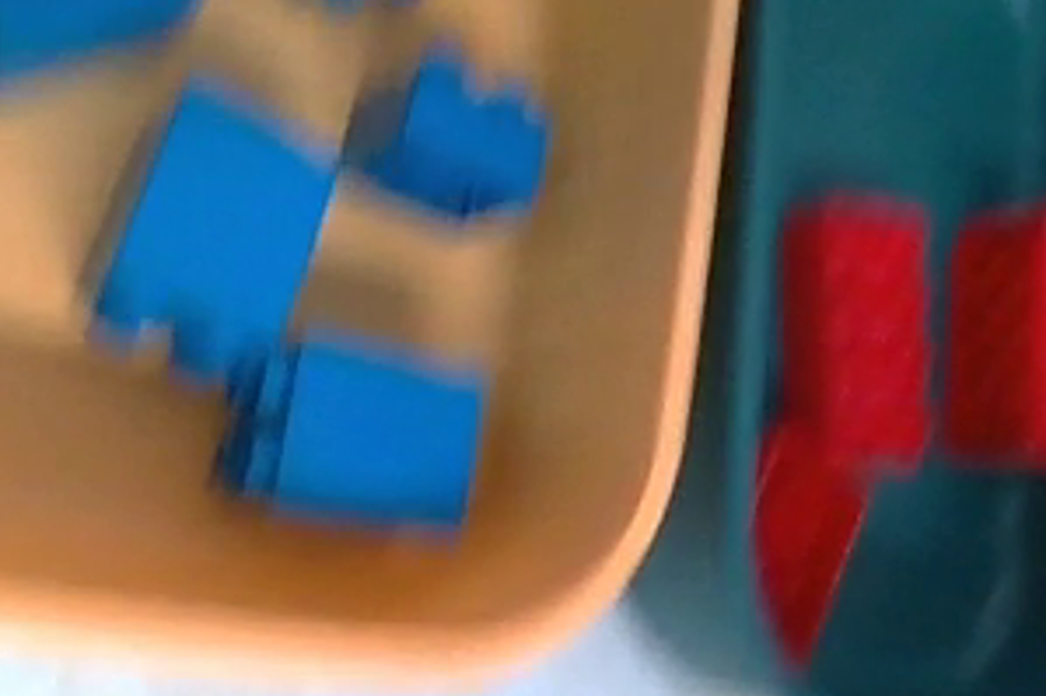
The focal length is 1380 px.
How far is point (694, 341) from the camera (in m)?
0.260
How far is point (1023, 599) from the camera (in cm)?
38.8
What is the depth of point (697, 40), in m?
0.269
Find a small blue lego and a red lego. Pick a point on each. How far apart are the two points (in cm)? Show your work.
Small blue lego: at (215, 243), depth ≈ 24.3 cm
Red lego: at (1016, 410), depth ≈ 36.5 cm
Offset across the image ≈ 18.1 cm
Depth offset = 36.5 - 24.3 = 12.2 cm
Total distance = √(offset across the image² + depth offset²) = √(18.1² + 12.2²) = 21.8 cm
